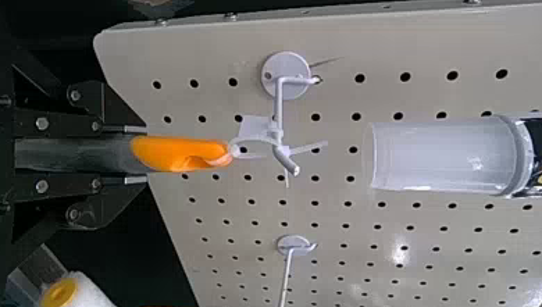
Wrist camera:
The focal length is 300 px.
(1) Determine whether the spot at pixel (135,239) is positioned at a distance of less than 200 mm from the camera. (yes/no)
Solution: no
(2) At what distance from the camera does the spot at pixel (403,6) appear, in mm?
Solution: The camera is 186 mm from the spot at pixel (403,6).
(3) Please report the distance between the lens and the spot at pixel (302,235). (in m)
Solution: Maybe 0.299 m.
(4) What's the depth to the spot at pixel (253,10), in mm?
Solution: Roughly 207 mm.
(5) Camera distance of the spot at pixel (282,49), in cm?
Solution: Maybe 19.7 cm.
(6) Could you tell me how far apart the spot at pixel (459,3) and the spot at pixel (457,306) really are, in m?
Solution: Around 0.326 m.
